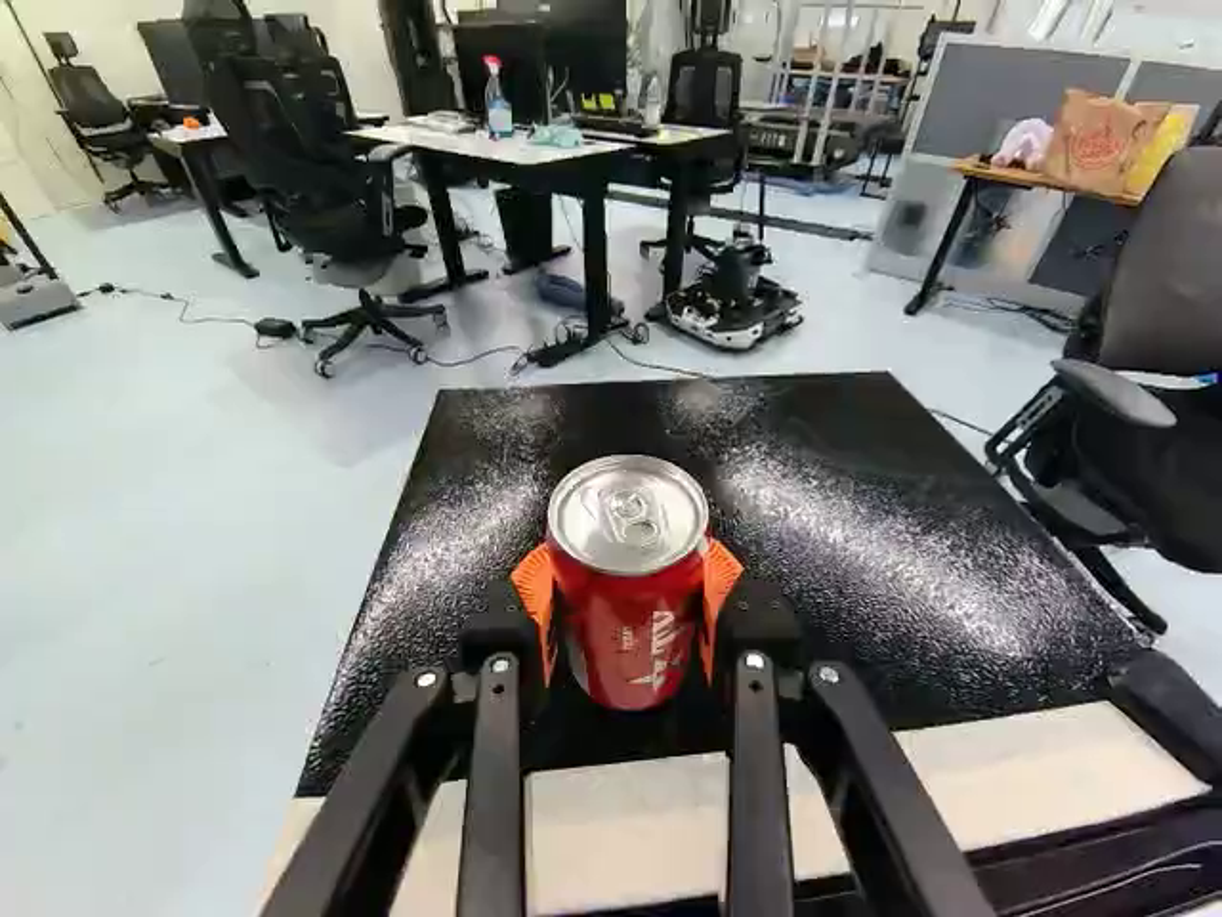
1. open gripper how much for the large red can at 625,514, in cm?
Roughly 4.9 cm.
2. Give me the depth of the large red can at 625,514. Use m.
Roughly 0.158 m.
